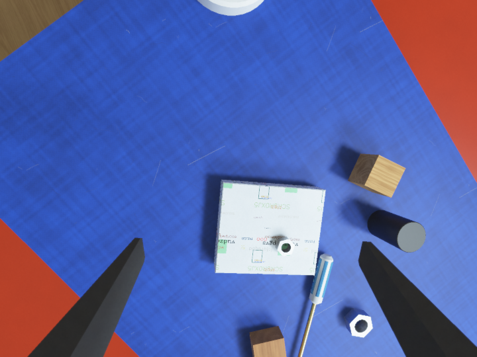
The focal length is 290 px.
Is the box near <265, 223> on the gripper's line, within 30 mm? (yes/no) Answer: No
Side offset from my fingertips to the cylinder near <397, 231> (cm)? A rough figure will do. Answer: 15 cm to the right.
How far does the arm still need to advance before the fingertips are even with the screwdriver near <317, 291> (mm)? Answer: The screwdriver near <317, 291> is 138 mm ahead.
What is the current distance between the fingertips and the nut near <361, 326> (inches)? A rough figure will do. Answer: 11 in in a straight line.
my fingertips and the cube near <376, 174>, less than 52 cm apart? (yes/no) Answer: Yes
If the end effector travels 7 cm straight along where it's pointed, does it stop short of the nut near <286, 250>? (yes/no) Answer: Yes
